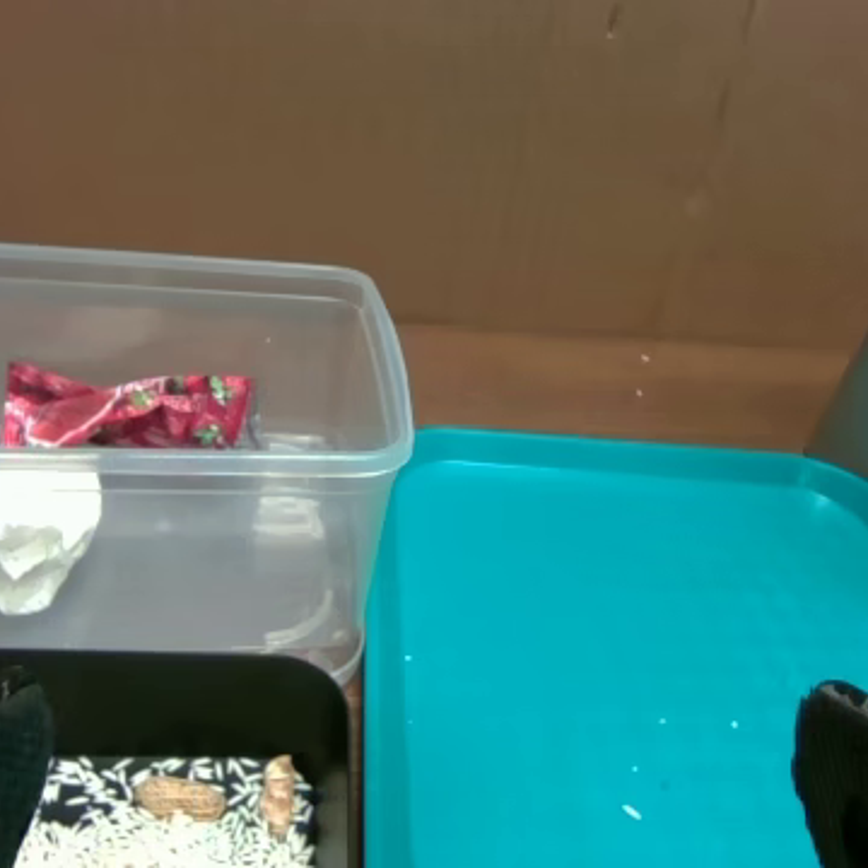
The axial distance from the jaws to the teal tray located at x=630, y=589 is 23 cm.
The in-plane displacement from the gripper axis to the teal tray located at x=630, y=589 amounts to 10 cm right and 16 cm down.
